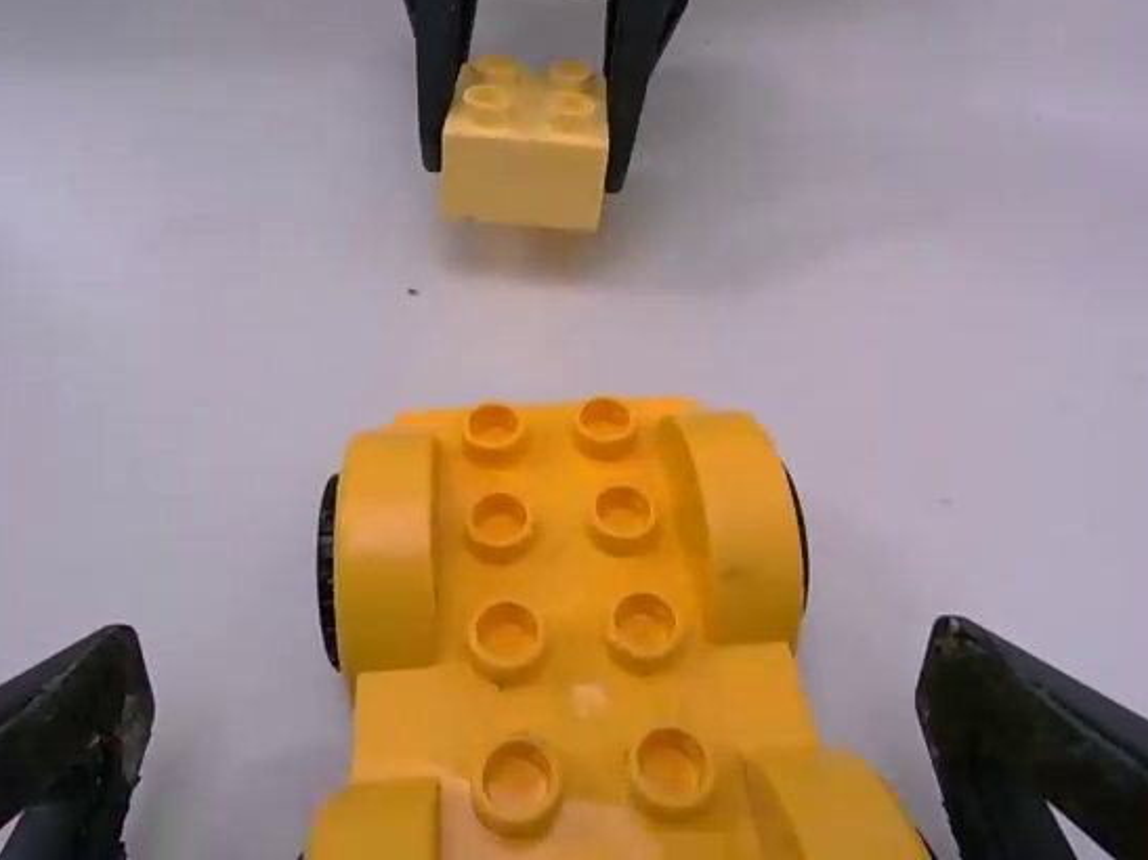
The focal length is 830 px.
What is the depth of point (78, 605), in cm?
12.4
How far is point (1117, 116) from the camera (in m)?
0.241
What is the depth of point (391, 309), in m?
0.176
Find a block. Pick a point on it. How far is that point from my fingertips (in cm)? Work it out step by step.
Where the fingertips would meet: at (537, 668), depth ≈ 9.5 cm
Block: at (525, 135), depth ≈ 15.9 cm
Forward = object depth - fingertip depth = 15.9 - 9.5 = 6.4 cm
Right of the fingertips ≈ -0.2 cm
Down from the fingertips ≈ -7.9 cm
Straight-line distance = sqrt(forward^2 + right^2 + down^2) = sqrt(6.4^2 + (-0.2)^2 + (-7.9)^2) = 10.2 cm
